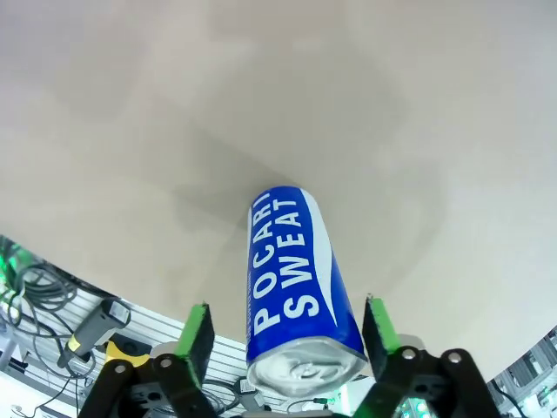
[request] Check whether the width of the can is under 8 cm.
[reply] Yes
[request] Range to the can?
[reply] Roughly 12.5 cm
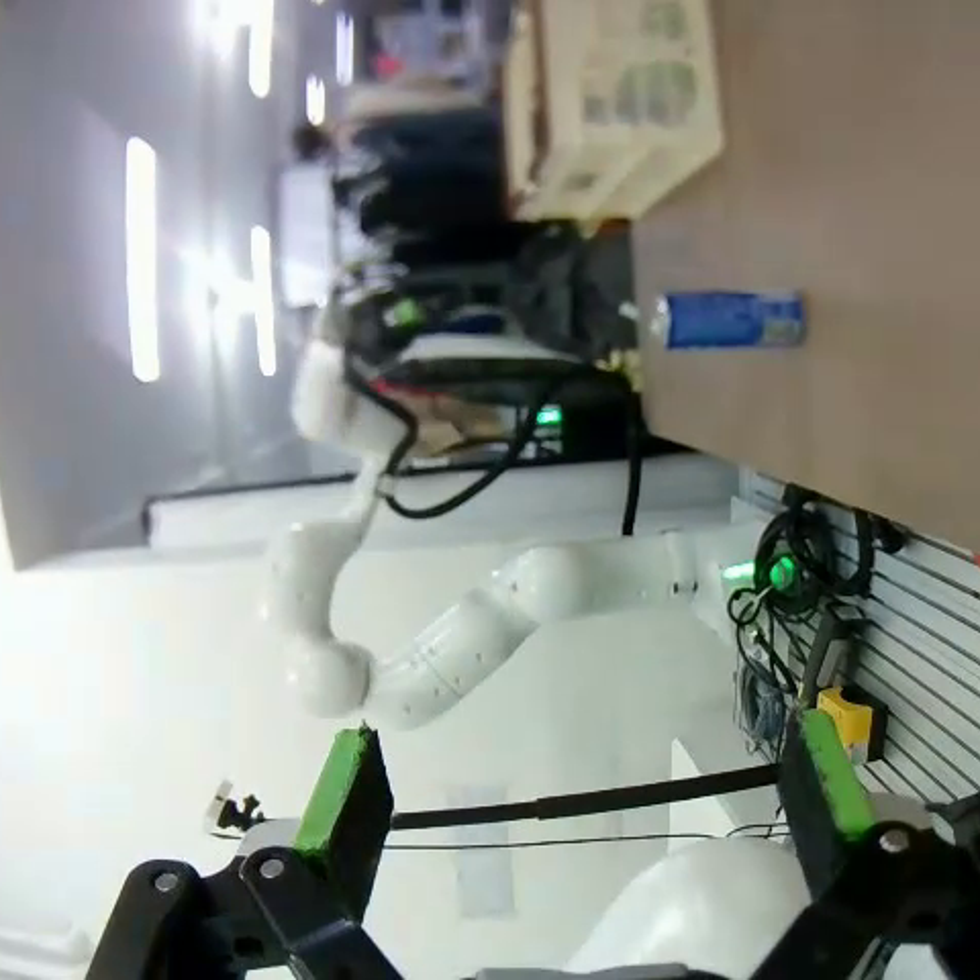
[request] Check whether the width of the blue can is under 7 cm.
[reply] Yes
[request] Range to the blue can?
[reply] Roughly 60.7 cm
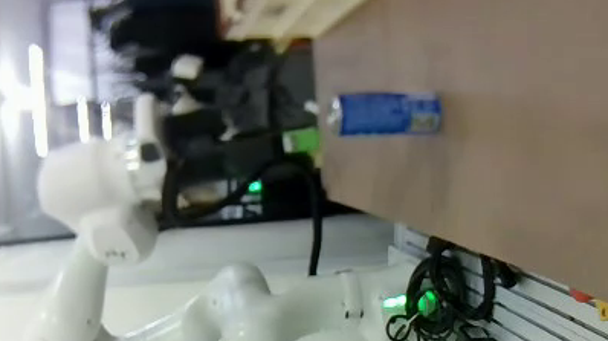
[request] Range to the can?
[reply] Roughly 60.7 cm
